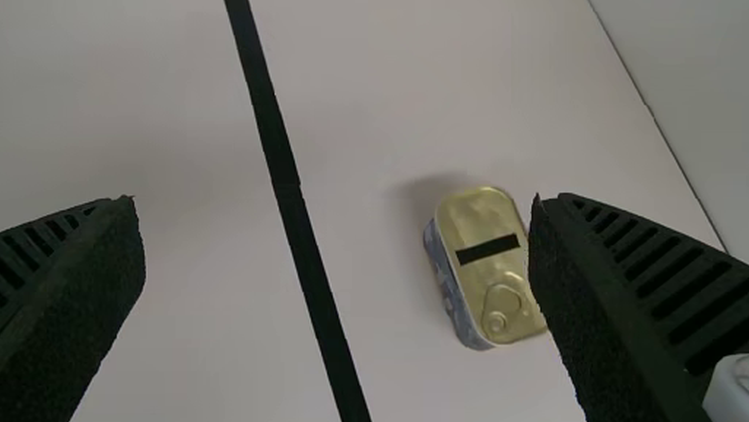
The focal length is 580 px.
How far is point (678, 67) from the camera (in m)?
0.448
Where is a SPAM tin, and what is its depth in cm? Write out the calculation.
Pixel: (478, 263)
Edges: (459, 192), (511, 344)
Apparent size = √((511 − 459)² + (344 − 192)²) = 161 px
Actual size ≈ 9.9 cm
Depth = focal length × actual size / apparent size = 580 × 9.9 / 161 = 35.7 cm
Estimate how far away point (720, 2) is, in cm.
40.0
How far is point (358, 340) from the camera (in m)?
0.374
